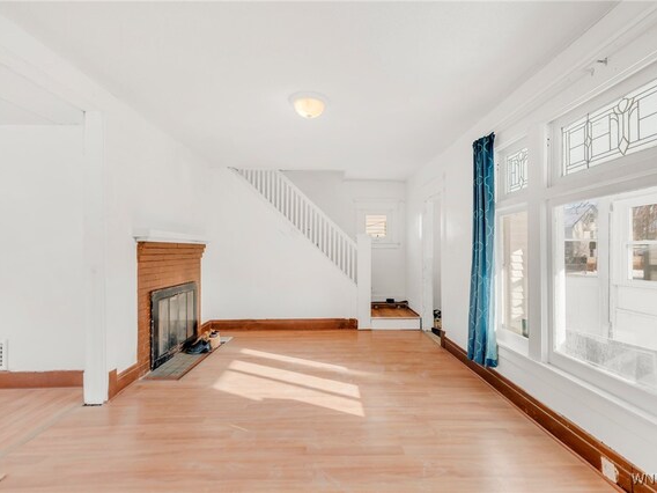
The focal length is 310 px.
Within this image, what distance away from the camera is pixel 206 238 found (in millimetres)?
4654

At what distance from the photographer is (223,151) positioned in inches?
174

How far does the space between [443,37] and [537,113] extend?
1.11 m

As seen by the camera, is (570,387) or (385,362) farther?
(385,362)

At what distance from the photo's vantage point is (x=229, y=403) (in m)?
2.72

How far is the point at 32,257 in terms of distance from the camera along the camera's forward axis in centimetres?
301

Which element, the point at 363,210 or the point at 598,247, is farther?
the point at 363,210

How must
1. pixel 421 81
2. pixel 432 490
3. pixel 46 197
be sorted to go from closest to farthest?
1. pixel 432 490
2. pixel 421 81
3. pixel 46 197

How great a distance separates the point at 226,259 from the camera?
5.36 meters

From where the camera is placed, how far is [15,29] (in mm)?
1957

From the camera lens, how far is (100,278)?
2687 millimetres

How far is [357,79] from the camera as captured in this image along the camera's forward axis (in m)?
2.45

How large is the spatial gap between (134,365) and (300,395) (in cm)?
175

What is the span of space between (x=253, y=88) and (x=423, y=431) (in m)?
3.06

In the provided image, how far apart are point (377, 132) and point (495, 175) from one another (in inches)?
54.8

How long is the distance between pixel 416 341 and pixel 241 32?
4228 mm

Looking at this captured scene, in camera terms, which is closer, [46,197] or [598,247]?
[598,247]

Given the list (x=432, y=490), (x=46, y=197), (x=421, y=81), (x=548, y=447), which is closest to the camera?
(x=432, y=490)

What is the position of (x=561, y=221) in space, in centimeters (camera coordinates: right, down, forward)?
(182, -20, 239)

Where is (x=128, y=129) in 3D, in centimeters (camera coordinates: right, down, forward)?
(-197, -116, 305)

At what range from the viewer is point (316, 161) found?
4873mm

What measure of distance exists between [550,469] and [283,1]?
3.16m

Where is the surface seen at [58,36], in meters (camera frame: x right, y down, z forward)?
(-1.77, -1.38, 2.03)
